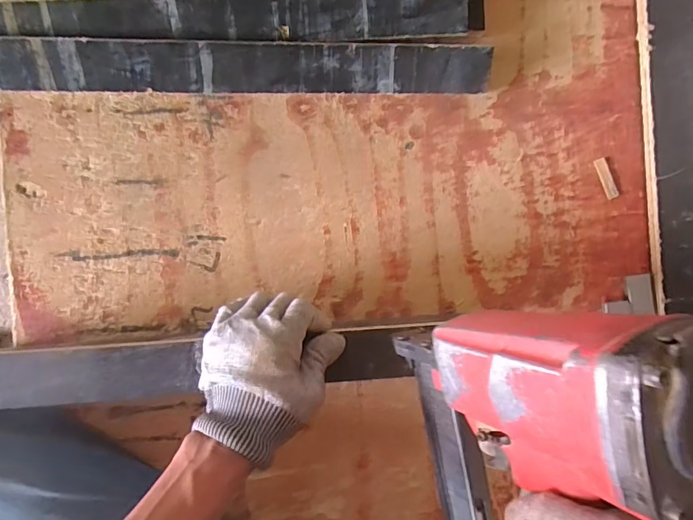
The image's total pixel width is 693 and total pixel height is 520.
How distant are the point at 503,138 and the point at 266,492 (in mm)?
437

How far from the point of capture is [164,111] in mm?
443

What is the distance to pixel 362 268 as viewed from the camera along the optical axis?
467 millimetres

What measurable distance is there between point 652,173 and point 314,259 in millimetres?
379

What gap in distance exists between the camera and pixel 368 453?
46.4cm

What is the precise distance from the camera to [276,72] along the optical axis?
43.3 cm

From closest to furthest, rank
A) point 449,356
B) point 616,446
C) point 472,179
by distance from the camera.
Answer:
point 616,446 < point 449,356 < point 472,179

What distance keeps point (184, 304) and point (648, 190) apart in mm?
508

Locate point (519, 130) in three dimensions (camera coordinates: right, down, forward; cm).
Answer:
(18.4, -13.8, 48.7)

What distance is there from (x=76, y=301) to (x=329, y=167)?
28.0 cm

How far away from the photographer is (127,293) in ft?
1.43

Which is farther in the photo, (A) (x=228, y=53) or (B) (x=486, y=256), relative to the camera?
(B) (x=486, y=256)

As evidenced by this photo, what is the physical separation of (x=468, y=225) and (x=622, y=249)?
17.6 cm

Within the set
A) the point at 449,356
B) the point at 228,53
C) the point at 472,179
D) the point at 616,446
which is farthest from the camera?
the point at 472,179

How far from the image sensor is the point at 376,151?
1.544 feet

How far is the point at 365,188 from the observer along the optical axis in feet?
1.54

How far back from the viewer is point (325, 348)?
1.276ft

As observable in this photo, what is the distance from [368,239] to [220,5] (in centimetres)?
26.4

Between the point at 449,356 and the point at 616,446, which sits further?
the point at 449,356

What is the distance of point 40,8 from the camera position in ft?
1.33

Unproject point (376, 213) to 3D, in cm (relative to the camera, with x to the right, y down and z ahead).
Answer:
(3.1, -4.9, 47.0)

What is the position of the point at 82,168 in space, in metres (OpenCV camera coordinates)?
(-0.257, -0.089, 0.434)
